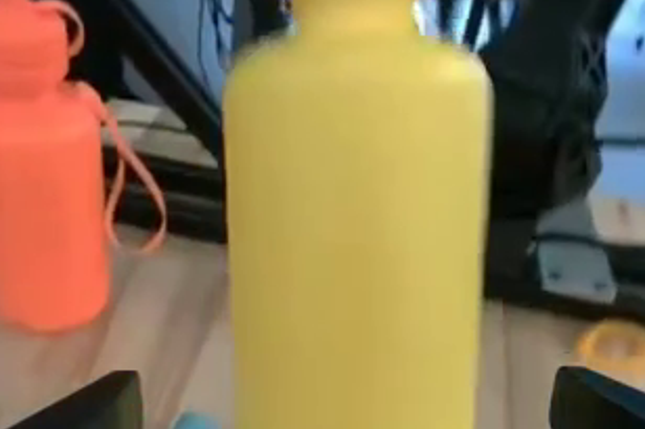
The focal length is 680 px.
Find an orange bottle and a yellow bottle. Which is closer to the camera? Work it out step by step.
Orange bottle: at (30, 118), depth ≈ 32.9 cm
Yellow bottle: at (354, 99), depth ≈ 14.9 cm
Depths: 14.9 < 32.9
Answer: yellow bottle
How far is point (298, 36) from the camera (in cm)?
16.0
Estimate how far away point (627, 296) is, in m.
0.469
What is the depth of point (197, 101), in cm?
43.4
